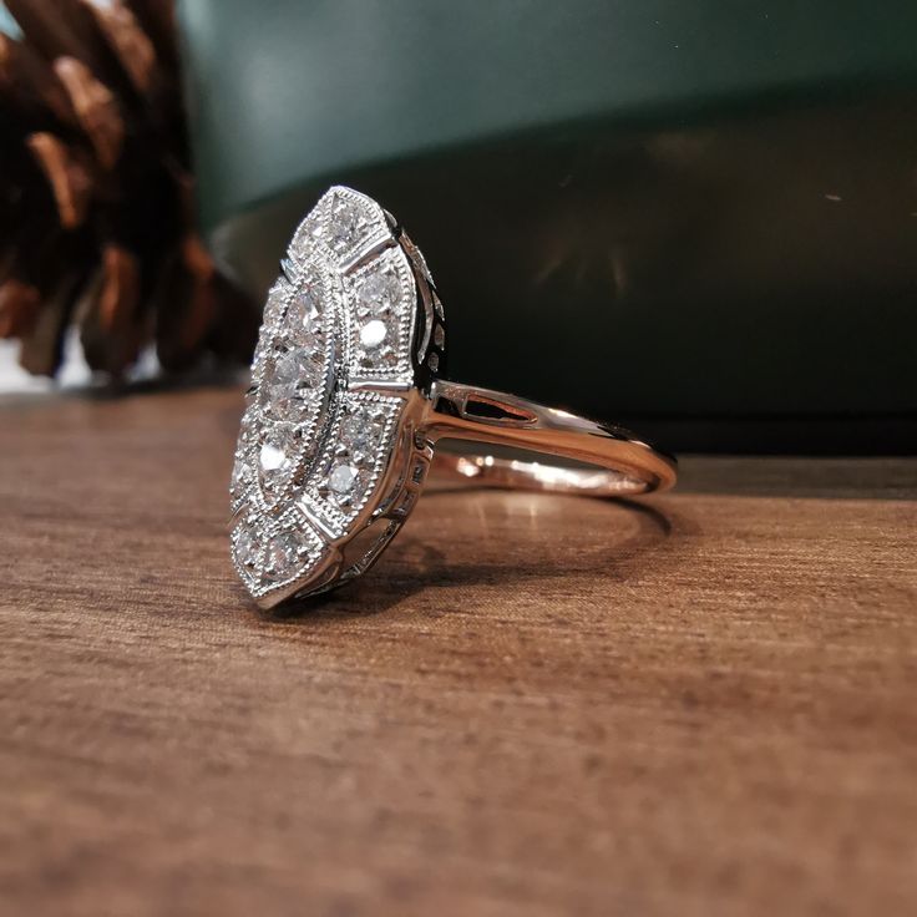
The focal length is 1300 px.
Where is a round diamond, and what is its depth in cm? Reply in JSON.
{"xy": [289, 383], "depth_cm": 6.4}
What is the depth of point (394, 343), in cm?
6.0
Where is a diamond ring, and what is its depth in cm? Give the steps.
Pixel: (380, 411)
Edges: (253, 374), (668, 486)
Span in pixels = √((668 − 253)² + (486 − 374)²) = 430 px
Physical span ≈ 2.1 cm
Depth = focal length × physical span / span in pixels = 1300 × 2.1 / 430 = 6.3 cm
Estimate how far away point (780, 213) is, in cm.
6.6
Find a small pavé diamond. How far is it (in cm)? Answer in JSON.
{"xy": [277, 455], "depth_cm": 6.4}
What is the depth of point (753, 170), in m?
0.064
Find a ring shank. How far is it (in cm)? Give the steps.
Pixel: (545, 439)
Edges: (427, 414), (674, 479)
Span in pixels = √((674 − 427)² + (479 − 414)²) = 255 px
Physical span ≈ 1.3 cm
Depth = focal length × physical span / span in pixels = 1300 × 1.3 / 255 = 6.6 cm
